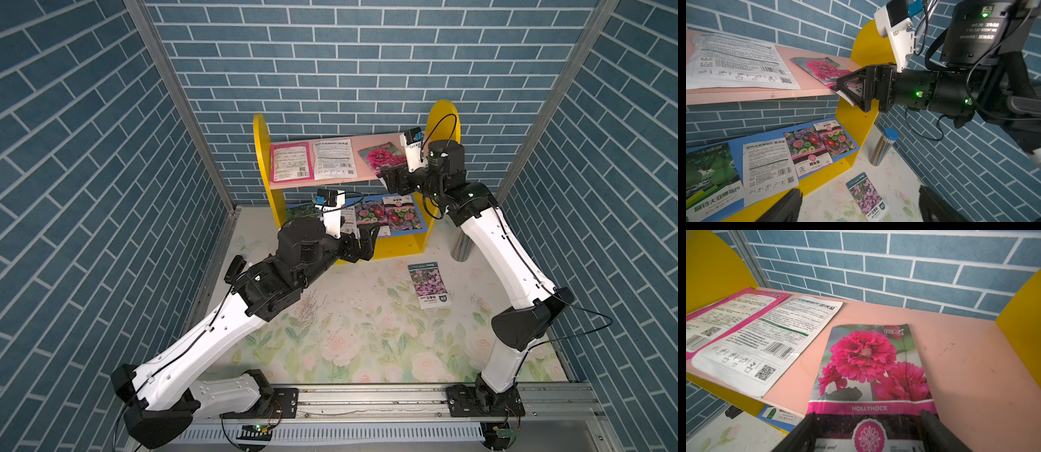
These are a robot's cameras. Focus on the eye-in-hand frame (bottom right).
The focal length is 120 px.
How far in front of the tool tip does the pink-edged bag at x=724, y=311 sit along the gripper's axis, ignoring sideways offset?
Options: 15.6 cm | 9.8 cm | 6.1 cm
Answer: 15.6 cm
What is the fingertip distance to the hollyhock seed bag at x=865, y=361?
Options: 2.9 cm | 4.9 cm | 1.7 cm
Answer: 4.9 cm
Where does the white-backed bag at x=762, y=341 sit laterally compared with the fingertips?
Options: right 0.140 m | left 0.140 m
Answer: left 0.140 m
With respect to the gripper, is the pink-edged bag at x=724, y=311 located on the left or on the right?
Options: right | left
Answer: left
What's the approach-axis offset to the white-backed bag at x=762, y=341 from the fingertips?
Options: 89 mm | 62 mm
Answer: 89 mm
